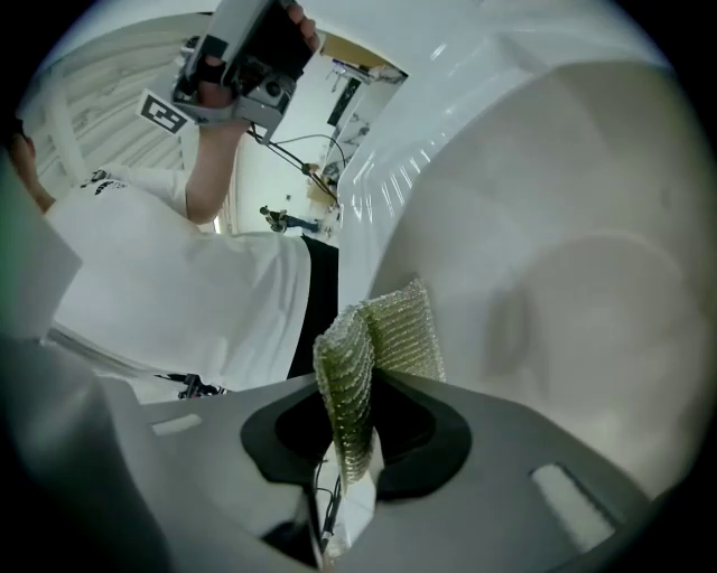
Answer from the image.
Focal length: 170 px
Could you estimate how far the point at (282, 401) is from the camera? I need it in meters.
0.061 m.
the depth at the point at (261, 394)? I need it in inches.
2.5 in.
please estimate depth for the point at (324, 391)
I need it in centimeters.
7.3 cm.
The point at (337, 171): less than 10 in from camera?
No.
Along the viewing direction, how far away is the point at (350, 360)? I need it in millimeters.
80 mm.
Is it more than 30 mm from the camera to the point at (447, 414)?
Yes.
